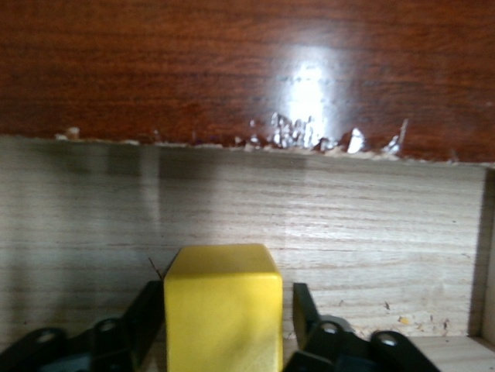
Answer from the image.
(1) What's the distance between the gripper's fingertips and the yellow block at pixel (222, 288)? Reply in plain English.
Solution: Measured from the fingertips, the yellow block at pixel (222, 288) is 5 cm away.
